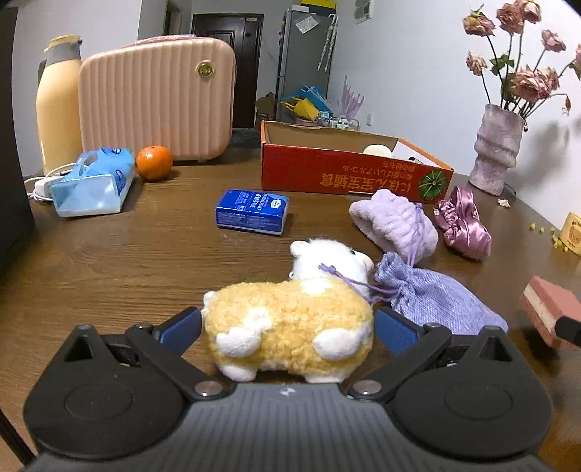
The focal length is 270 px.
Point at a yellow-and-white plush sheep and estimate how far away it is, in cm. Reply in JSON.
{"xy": [291, 320], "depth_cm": 12.8}
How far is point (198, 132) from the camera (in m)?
0.43
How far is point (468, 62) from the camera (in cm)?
48.2
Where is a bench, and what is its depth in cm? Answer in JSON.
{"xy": [127, 261], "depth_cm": 23.1}
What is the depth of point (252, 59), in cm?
374.2
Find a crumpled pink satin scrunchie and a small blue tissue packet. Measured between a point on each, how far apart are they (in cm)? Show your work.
Crumpled pink satin scrunchie: pixel (464, 223), depth: about 28.4 cm
Small blue tissue packet: pixel (252, 212), depth: about 28.0 cm
Gap in the image plane: about 25.5 cm
Depth gap = 28.4 - 28.0 = 0.4 cm
Straight-line distance = sqrt(gap in the image plane^2 + depth gap^2) = sqrt(25.5^2 + 0.4^2) = 25.5 cm
